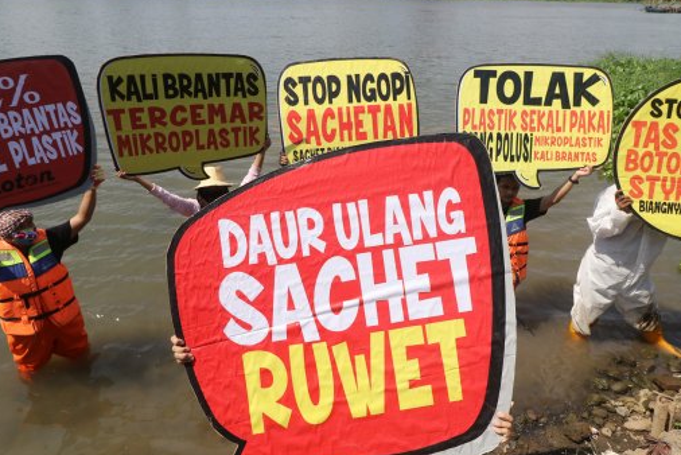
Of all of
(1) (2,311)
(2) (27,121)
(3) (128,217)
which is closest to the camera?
(2) (27,121)

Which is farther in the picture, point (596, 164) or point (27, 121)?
point (596, 164)

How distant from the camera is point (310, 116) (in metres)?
4.96

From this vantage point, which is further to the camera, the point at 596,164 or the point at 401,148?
the point at 596,164

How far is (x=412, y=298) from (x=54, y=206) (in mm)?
8903

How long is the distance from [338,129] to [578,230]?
5611 mm

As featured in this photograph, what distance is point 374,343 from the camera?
2.47 metres

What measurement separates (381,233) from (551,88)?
10.4 ft

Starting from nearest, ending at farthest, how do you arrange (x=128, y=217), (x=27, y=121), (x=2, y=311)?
(x=27, y=121) < (x=2, y=311) < (x=128, y=217)

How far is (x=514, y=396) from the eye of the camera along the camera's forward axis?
5.23 metres

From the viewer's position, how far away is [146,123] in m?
4.50

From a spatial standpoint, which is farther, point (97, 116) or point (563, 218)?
point (97, 116)

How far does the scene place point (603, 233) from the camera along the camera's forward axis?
16.1 ft

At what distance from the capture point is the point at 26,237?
440 centimetres

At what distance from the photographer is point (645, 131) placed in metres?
4.19

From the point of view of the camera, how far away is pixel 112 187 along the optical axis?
402 inches

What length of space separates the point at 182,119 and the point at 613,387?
473 centimetres

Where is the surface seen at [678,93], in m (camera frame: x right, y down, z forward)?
(2.60, -1.03, 4.11)

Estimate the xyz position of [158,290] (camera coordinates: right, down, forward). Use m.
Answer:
(-2.38, 0.81, 7.22)

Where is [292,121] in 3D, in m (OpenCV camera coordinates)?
(-0.43, -0.97, 4.97)

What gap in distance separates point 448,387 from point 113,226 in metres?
7.59

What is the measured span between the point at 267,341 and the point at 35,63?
282 centimetres

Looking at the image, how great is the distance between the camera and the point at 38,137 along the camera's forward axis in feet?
12.9
